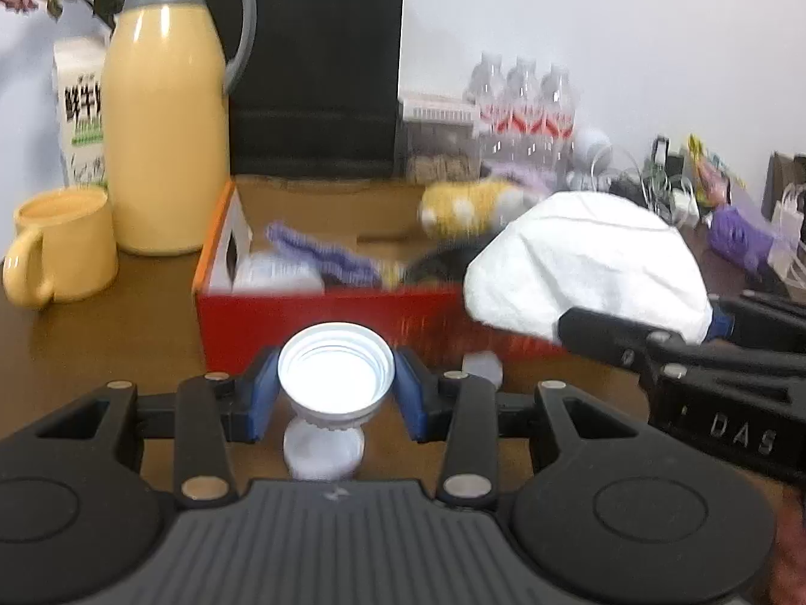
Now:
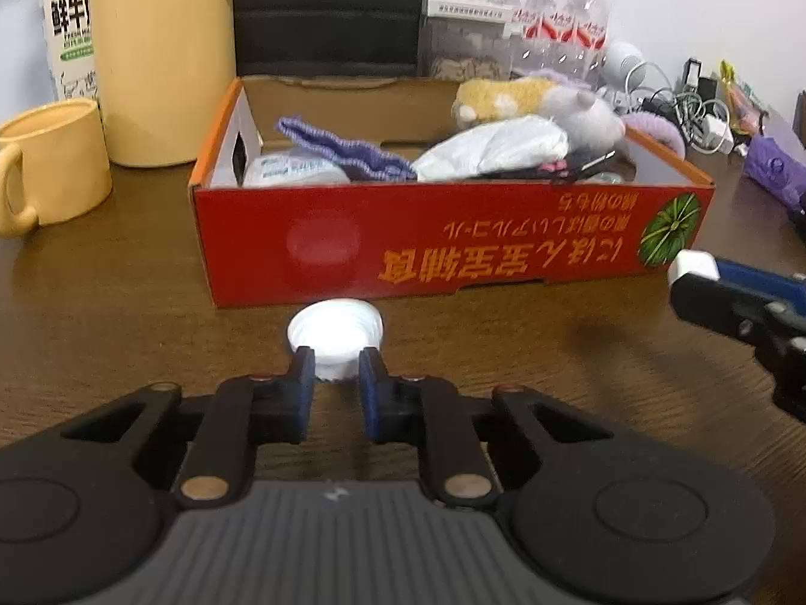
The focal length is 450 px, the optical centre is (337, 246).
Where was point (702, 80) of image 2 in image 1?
[669, 157]
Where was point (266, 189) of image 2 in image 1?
[253, 295]
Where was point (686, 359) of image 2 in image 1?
hidden
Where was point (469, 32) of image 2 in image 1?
[442, 131]
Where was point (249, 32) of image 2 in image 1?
[242, 129]
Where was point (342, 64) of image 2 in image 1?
[325, 162]
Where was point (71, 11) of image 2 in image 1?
[82, 99]
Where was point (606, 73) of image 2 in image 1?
[574, 159]
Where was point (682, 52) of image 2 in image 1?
[650, 131]
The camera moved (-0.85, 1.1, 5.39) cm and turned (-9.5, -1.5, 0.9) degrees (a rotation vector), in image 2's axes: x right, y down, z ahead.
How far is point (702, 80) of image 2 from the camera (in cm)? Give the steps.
Match in image 1: (669, 157)
Lens distortion: too large to triangulate
Depth by eye ≈ 57.3 cm
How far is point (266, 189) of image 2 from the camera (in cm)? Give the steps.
Match in image 1: (253, 295)
Lens distortion: small
With the camera's turn undone = (253, 295) rotated by (9.5, 1.5, -0.9) degrees = (266, 221)
Disparity in y = 221 - 189 = 32 px
Pixels from centre = 221 - 246 = -25 px
Depth = (focal length * move down - pixels from centre * move ahead) / disparity = (450 * 1.1 - (-25) * 5.39) / 32 = (495 - (-134.75)) / 32 = 629.75 / 32 = 19.7 cm
